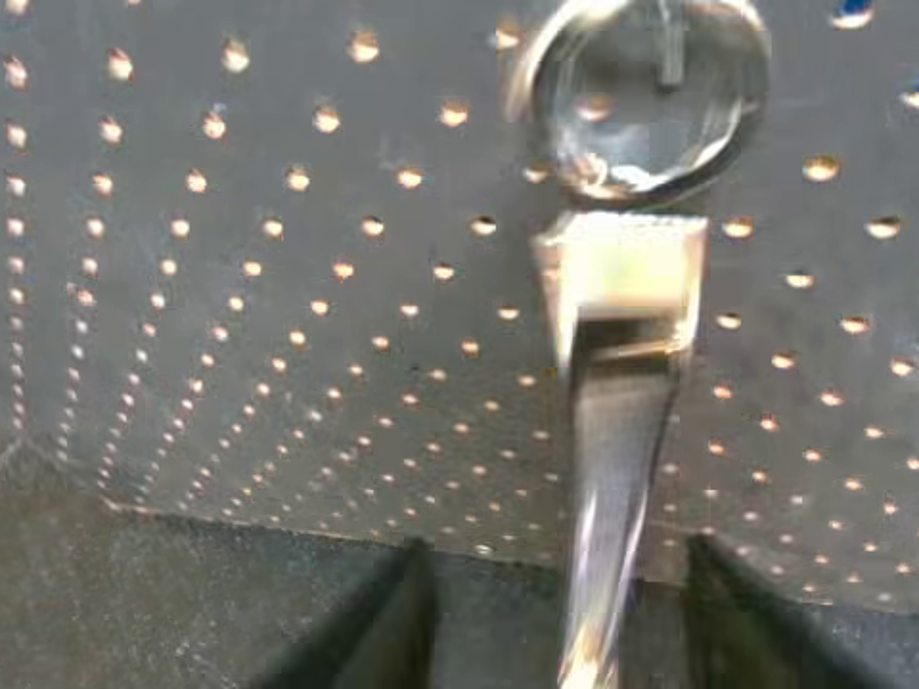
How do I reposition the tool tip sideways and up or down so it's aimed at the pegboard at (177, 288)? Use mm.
106mm left, 13mm up
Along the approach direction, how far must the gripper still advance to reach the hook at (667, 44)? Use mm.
approximately 42mm
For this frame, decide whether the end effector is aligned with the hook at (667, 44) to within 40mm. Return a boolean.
false
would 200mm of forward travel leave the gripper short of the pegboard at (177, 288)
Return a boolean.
false
